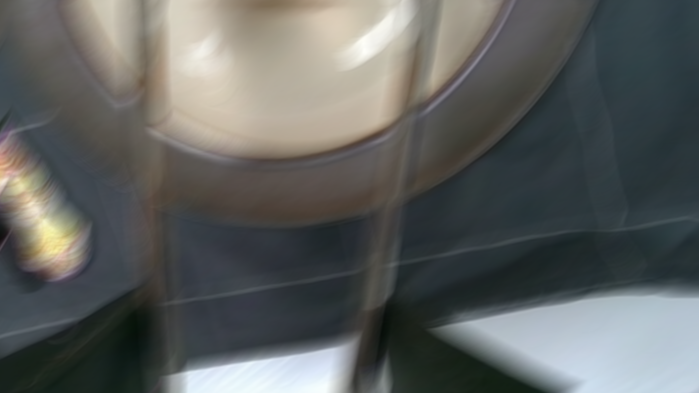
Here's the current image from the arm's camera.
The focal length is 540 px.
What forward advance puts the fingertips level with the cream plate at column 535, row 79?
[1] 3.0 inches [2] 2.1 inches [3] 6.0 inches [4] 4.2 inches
1
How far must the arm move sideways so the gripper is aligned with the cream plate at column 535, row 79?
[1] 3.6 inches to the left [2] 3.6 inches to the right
2
